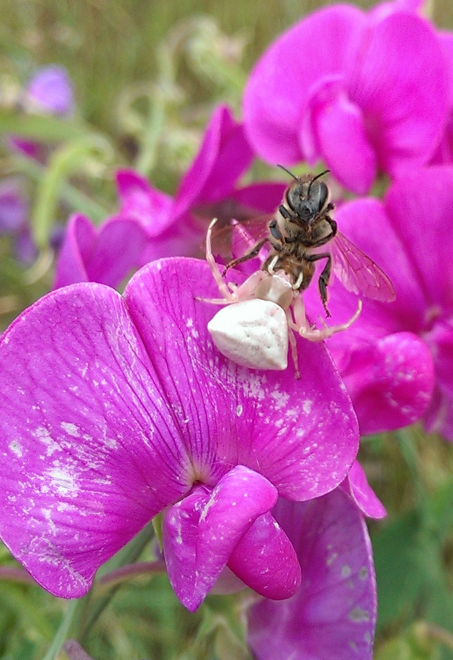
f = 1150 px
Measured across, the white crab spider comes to 1.1 cm.
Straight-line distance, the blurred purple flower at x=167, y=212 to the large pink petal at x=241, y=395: 4.9 cm.
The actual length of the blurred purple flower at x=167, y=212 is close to 2.6 cm.
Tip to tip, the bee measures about 1.3 cm.
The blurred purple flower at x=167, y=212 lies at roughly 13.7 cm from the camera.
